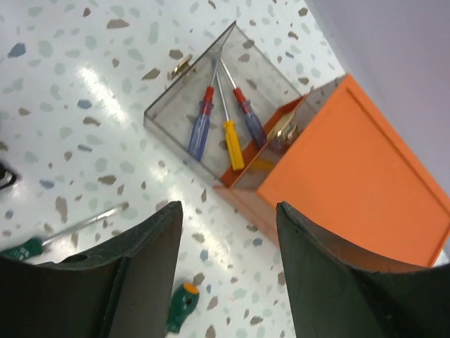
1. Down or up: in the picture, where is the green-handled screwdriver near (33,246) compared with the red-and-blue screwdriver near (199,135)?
down
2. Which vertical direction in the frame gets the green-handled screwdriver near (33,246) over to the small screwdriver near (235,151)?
up
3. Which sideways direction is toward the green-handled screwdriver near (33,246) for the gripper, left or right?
left
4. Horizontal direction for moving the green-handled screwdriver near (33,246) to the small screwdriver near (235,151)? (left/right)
right
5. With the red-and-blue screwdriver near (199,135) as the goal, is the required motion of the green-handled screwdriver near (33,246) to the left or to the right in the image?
right
